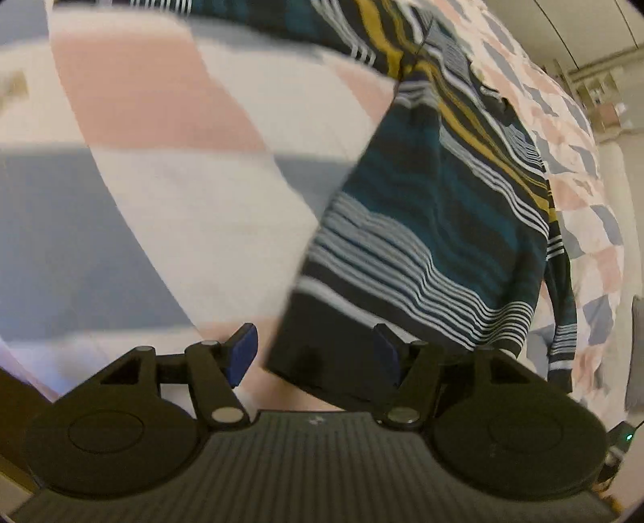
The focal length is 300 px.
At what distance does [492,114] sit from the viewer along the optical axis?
1.481ft

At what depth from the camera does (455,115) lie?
1.192ft

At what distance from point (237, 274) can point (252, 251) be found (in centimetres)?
1.9

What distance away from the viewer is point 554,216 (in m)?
0.493

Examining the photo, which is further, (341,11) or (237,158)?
(341,11)

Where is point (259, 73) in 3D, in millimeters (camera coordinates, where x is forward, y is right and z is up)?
(224, -53, 166)

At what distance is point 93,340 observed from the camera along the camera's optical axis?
0.136 meters

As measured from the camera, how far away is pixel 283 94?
233mm

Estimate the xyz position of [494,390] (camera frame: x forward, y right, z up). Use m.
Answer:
(0.062, 0.046, -0.034)

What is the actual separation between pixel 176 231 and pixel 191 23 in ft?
0.683

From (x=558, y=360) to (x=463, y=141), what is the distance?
535 mm

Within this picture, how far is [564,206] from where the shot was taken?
1.828 ft

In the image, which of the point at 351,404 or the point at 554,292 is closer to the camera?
the point at 351,404

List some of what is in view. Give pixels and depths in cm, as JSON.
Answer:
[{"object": "checked bedspread", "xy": [169, 193], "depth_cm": 17.4}]

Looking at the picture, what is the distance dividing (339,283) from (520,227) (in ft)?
1.201

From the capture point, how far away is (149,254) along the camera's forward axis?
0.162 metres

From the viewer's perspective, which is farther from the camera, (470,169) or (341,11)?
(470,169)

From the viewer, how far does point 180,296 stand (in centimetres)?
16.9
